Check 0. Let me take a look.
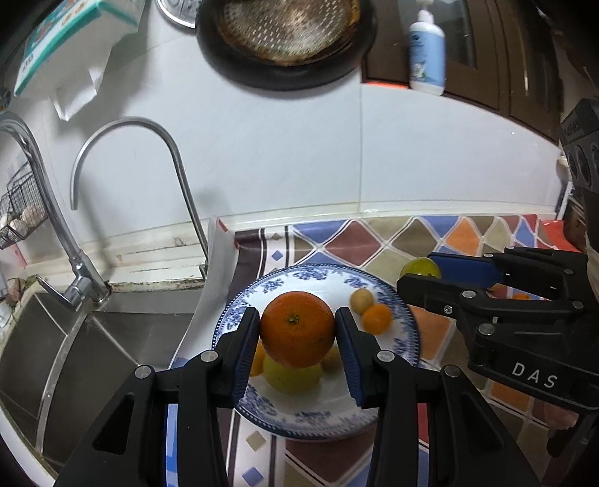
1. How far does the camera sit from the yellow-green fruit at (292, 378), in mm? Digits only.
164
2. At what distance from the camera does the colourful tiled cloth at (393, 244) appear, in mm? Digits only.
351
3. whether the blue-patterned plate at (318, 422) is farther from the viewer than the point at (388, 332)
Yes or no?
No
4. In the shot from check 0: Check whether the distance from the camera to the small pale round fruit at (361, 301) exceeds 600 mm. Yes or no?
No
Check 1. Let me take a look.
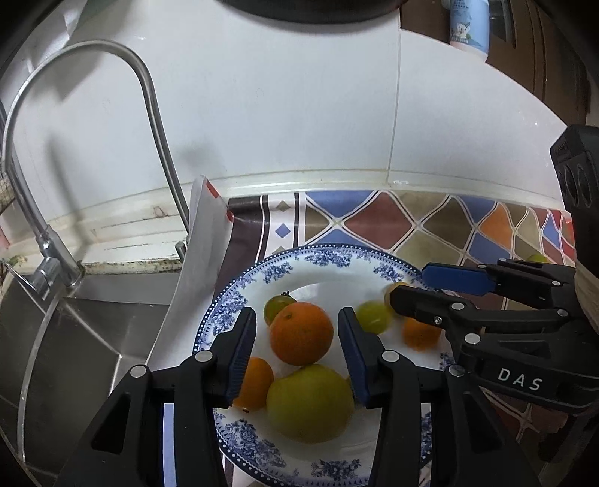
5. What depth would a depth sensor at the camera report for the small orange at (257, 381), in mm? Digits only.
124
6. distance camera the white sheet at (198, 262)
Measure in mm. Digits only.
186
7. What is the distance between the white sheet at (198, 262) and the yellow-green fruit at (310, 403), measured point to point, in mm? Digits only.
144
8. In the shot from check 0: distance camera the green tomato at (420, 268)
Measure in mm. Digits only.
134
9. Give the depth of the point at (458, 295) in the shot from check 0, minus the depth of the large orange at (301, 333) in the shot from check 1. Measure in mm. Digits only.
-25
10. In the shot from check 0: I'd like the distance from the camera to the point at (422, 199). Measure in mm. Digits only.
350
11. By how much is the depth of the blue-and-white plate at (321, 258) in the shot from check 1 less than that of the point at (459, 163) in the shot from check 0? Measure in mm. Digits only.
82
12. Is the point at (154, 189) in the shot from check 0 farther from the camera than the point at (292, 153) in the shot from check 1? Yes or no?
Yes
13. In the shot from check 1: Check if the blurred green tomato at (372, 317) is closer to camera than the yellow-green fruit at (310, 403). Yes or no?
No
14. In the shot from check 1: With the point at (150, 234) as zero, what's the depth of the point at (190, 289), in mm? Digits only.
-112
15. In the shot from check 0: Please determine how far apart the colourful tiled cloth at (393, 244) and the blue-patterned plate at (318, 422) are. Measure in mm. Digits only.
287
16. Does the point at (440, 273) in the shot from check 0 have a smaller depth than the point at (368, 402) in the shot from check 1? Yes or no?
No
